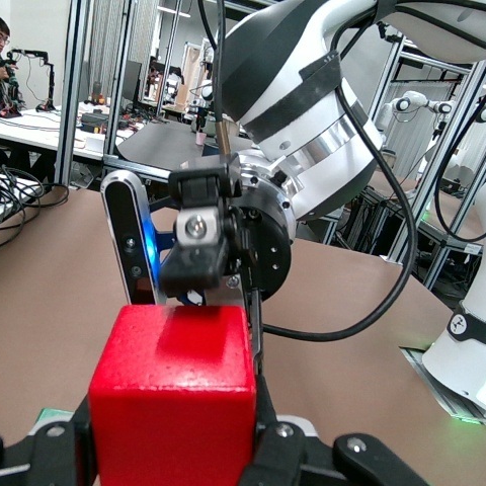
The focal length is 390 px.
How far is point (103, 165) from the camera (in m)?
1.935
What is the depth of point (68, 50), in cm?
118.2
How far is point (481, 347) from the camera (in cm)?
69.7
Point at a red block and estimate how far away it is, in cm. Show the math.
Position in the image: (173, 387)
Endpoints: (89, 395), (254, 395)
Span in pixels = 254 - 89 = 165 px
Actual span: about 4.8 cm
Depth = focal length * actual span / span in pixels = 390 * 4.8 / 165 = 11.3 cm
